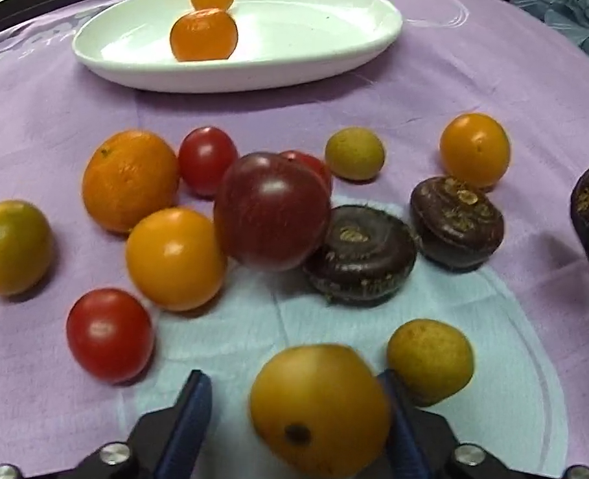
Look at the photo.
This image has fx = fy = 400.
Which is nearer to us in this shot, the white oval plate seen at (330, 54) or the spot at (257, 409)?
Going with the spot at (257, 409).
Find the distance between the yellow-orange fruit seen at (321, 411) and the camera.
Maybe 0.087 meters.
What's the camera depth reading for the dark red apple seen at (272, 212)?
Somewhere near 0.112 meters.
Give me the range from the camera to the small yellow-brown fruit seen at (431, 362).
About 0.104 meters.
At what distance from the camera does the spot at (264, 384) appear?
About 0.095 meters from the camera.
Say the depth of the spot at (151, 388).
Estimated at 0.118 meters.
